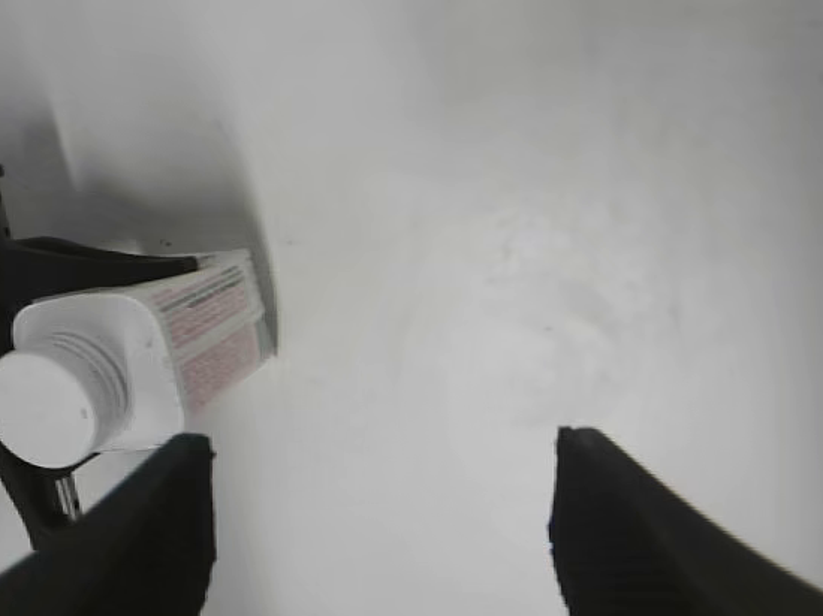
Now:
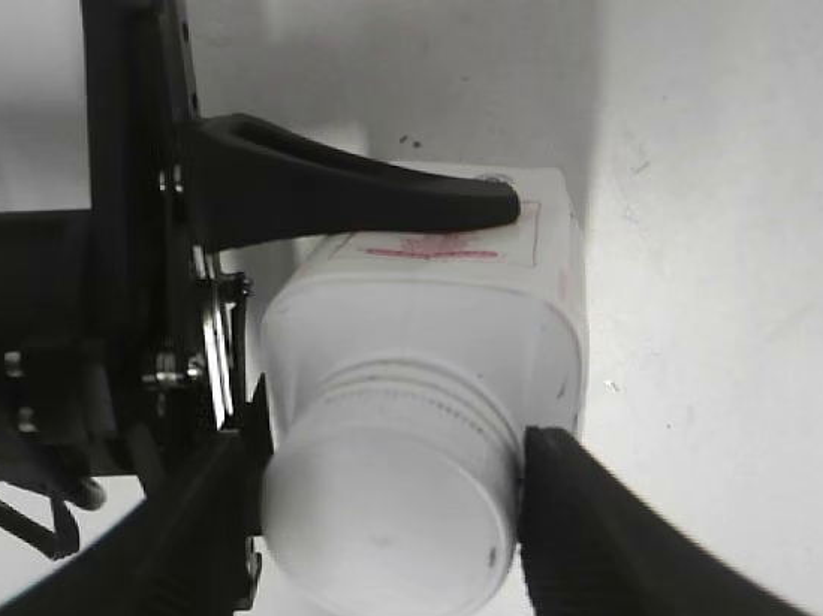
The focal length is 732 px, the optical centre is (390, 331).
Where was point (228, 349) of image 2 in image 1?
hidden
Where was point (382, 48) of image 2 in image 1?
[137, 192]
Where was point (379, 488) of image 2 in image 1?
[31, 386]
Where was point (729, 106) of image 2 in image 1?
[322, 201]
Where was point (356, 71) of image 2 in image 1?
[126, 206]
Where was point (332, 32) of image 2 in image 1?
[109, 187]
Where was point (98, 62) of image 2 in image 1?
out of view
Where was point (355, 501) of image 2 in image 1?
[22, 395]
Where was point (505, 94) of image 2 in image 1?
[207, 210]
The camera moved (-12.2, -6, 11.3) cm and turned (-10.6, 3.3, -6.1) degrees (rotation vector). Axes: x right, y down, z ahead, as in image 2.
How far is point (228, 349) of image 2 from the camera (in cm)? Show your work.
Same point in image 1: hidden, so can't triangulate
Depth: about 19.8 cm
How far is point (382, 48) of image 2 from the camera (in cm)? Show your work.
Same point in image 1: (137, 192)
Lens distortion: small
With the camera's turn undone = (137, 192) rotated by (10.6, -3.3, 6.1) degrees = (97, 9)
Parallax in x = 97 - 382 = -285 px
Pixels from centre = 97 - 390 = -293 px
Depth = (focal length * move right - pixels from centre * move ahead) / parallax = (732 * (-12.2) - (-293) * 11.3) / (-285) = (-8930.4 - (-3310.9)) / (-285) = -5619.5 / (-285) = 19.7 cm
